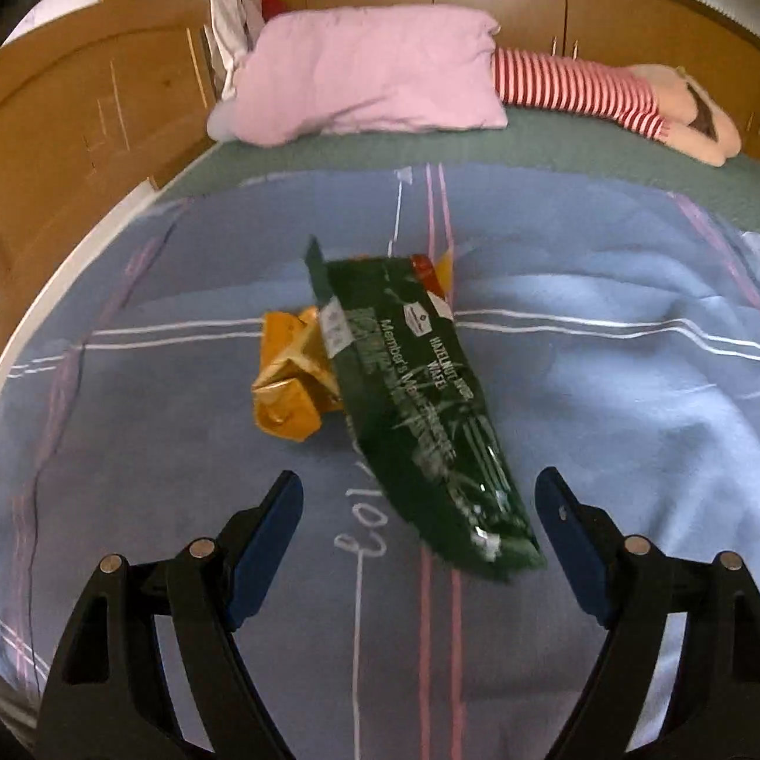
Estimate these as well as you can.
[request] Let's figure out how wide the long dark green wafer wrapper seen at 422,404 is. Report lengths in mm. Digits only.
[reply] 45
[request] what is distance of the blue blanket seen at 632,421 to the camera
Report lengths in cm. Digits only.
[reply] 18.2
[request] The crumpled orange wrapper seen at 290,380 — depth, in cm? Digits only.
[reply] 14.7
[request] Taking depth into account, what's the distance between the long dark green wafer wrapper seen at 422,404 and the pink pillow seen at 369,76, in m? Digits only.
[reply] 0.615
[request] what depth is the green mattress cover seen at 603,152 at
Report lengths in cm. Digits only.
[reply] 43.6
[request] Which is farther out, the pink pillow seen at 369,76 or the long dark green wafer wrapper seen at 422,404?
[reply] pink pillow
